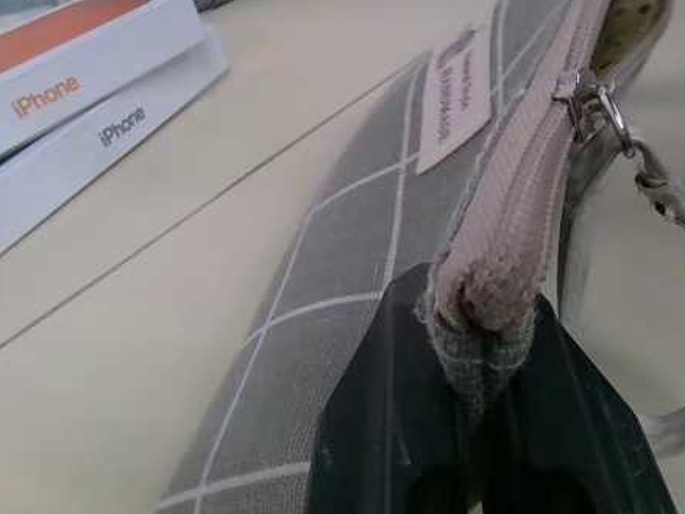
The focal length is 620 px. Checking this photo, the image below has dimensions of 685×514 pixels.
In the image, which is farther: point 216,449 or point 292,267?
point 292,267

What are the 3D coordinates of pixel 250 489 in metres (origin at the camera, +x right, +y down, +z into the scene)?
(-0.015, 0.040, 0.109)

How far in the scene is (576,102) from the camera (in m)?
0.080

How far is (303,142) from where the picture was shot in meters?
0.266

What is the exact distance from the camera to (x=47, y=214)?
0.269m

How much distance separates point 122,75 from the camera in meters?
0.293

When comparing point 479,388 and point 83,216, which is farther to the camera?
point 83,216

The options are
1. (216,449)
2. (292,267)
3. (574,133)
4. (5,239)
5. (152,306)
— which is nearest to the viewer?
(574,133)

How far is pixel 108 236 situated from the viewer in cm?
24.7

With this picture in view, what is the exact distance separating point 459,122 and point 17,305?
0.169 metres

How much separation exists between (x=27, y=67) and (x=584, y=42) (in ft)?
0.817

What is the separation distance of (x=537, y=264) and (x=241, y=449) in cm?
7.5

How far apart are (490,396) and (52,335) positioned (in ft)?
0.573

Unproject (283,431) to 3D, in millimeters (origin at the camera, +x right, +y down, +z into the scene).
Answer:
(-10, 31, 112)

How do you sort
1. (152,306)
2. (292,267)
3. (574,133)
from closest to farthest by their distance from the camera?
(574,133)
(292,267)
(152,306)

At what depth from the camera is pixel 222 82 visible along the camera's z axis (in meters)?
0.351

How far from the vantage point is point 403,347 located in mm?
69

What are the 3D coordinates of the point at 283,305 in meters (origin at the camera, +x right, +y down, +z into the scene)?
(-0.013, 0.011, 0.146)

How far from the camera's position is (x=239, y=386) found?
136 mm

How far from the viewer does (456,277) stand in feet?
0.208

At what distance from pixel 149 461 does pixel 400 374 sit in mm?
101

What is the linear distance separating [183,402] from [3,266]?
0.129m

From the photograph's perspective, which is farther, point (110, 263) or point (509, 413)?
point (110, 263)
